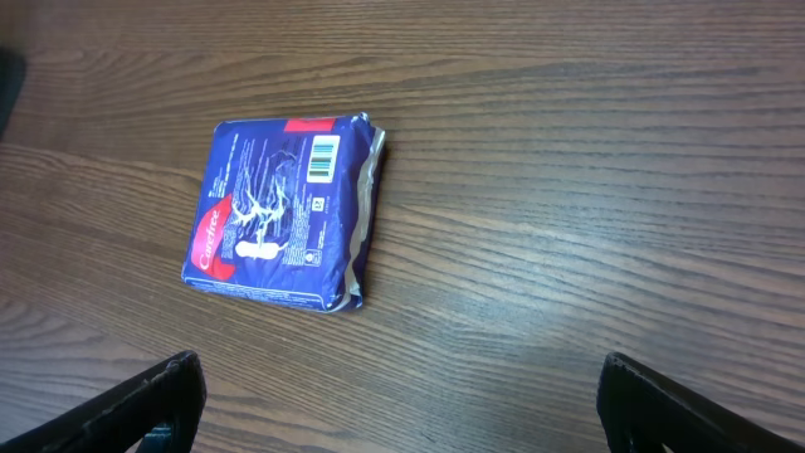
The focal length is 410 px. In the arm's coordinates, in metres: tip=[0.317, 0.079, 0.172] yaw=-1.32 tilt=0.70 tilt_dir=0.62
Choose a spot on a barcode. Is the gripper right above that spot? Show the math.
Barcode: pixel (325, 159)
Going straight down, the gripper lands at: (482, 336)
Error right in the picture: about -0.090 m
Error up in the picture: about 0.111 m
Picture right, in the arm's axes = (cos(yaw), sin(yaw)) = (cos(-1.32), sin(-1.32)) = (0.248, -0.969)
Picture up, in the arm's axes = (-sin(yaw), cos(yaw)) = (0.969, 0.248)
Move = error right * picture right + error up * picture up = -0.090 * (0.248, -0.969) + 0.111 * (0.969, 0.248) = (0.085, 0.115) m
Target = tip + move = (0.317, 0.079) + (0.085, 0.115) = (0.402, 0.194) m
Distance to move = sqrt(0.085^2 + 0.115^2) = 0.143 m
Lined up (within 0.02 m)? 0.143 >= 0.02, so no
